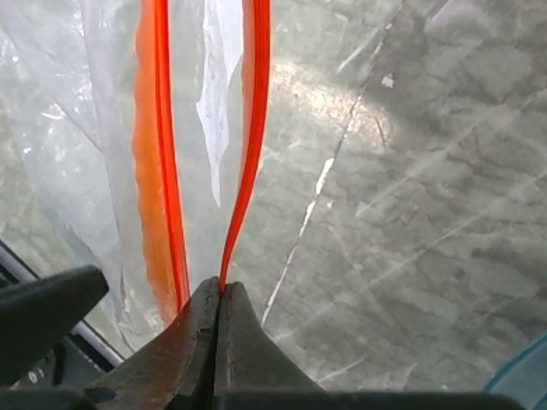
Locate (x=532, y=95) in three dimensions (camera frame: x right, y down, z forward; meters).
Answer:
(0.091, -0.038, 0.199)

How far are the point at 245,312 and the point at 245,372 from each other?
0.109ft

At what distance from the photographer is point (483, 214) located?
0.719 ft

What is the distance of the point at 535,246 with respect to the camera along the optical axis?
8.32 inches

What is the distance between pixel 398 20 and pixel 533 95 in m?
0.058

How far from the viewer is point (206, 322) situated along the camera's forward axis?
0.109 metres

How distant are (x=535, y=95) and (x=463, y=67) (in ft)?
0.089

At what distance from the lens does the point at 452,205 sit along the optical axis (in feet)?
0.738

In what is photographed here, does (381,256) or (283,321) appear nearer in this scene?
(381,256)

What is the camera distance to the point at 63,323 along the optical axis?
16.5 centimetres

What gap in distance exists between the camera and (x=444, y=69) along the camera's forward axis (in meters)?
0.214

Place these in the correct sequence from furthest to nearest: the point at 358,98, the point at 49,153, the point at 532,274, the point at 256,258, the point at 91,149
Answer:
the point at 49,153
the point at 91,149
the point at 256,258
the point at 358,98
the point at 532,274

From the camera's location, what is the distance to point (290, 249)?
276 millimetres

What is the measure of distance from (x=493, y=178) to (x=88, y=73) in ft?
0.791

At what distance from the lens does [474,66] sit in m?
0.207

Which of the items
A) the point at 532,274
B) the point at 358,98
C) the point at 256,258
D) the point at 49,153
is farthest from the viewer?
the point at 49,153

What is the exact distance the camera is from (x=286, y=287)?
0.284 meters

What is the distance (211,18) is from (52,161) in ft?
0.581

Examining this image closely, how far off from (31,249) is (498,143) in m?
0.351

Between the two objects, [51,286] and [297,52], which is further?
[297,52]

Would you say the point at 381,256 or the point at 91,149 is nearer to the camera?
the point at 381,256

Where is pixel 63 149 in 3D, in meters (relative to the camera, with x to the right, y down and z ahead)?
(-0.142, -0.038, 0.364)

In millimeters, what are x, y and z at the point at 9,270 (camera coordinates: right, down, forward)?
(-226, 56, 453)
